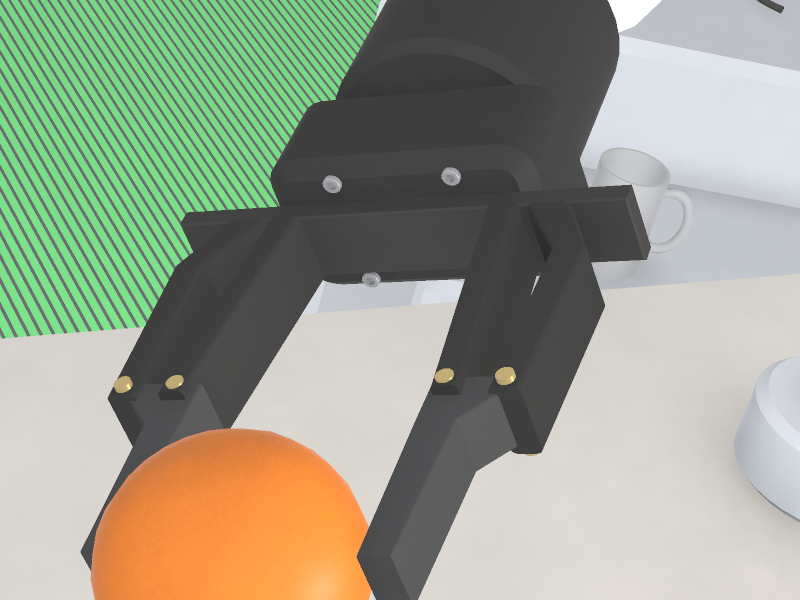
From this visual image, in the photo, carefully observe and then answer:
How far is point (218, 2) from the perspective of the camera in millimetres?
3064

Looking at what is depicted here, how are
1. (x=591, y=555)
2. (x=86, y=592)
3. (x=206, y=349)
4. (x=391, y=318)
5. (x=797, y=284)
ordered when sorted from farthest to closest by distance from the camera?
1. (x=797, y=284)
2. (x=391, y=318)
3. (x=591, y=555)
4. (x=86, y=592)
5. (x=206, y=349)

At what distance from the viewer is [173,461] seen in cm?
46.3

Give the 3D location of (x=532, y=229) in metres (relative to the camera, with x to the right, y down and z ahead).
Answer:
(0.033, -0.018, 0.542)

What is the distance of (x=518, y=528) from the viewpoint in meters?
0.787

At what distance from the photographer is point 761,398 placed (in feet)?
2.748

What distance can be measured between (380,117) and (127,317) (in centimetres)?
183.8

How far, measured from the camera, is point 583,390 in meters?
0.871

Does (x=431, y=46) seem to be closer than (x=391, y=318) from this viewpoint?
Yes

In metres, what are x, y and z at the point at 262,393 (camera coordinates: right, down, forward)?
(-0.052, 0.036, 0.818)

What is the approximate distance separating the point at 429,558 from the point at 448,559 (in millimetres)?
295

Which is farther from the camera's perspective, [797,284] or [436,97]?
[797,284]

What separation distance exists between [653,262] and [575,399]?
4.267 feet

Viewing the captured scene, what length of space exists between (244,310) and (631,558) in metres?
0.291

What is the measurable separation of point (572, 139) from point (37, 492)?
268mm

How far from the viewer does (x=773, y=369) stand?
0.852m

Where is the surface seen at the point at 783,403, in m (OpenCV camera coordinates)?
(0.149, 0.040, 0.833)

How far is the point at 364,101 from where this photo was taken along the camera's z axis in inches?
22.72

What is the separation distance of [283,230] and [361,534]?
120 millimetres

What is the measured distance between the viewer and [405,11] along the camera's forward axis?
584 mm

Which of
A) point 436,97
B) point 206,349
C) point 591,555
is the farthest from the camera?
point 591,555

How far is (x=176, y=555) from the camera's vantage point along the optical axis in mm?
445

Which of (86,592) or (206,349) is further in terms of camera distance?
(86,592)
